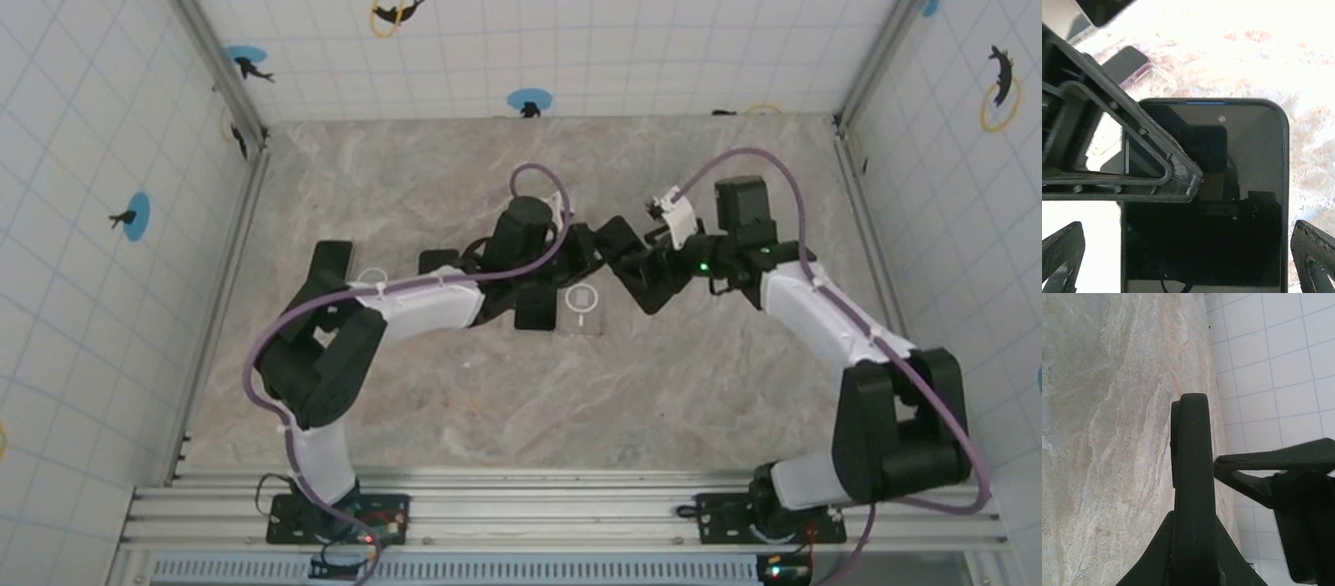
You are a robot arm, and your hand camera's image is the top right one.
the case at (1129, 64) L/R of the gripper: Left
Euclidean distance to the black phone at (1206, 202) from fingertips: 0.9 in
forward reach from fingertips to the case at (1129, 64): 12.8 in
